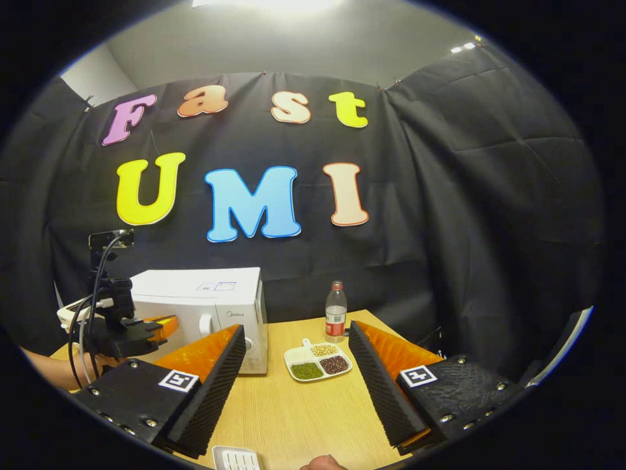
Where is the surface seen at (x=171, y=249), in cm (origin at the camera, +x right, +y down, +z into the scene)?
(-49.5, 5.7, 61.5)

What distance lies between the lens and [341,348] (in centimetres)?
49.1

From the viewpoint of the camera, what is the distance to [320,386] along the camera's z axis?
0.337 meters

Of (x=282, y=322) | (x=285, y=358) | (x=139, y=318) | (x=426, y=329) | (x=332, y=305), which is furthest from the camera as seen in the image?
(x=426, y=329)

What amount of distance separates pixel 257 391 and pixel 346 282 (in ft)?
1.839

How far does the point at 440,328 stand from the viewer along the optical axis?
808 millimetres

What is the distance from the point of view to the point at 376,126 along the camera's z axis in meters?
0.873

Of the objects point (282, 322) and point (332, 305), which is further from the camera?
point (282, 322)

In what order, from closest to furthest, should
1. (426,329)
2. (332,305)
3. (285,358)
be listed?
(285,358)
(332,305)
(426,329)

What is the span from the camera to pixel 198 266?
0.644 metres

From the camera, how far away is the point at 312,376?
36.4 centimetres

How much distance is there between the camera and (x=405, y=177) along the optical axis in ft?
2.779

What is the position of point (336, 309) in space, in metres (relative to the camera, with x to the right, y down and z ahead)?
(0.066, 0.228, 0.532)

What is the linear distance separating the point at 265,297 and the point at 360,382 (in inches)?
18.59

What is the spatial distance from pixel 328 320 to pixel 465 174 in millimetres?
808

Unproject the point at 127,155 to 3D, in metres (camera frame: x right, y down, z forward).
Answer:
(-0.747, -0.382, 0.543)

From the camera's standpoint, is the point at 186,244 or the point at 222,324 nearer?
the point at 222,324

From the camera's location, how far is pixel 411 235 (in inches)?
33.40

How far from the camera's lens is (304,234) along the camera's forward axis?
0.755m

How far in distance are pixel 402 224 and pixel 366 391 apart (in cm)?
73.6

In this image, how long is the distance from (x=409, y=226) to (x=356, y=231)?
25.7 cm

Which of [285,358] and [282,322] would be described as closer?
[285,358]

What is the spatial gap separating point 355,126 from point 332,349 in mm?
990
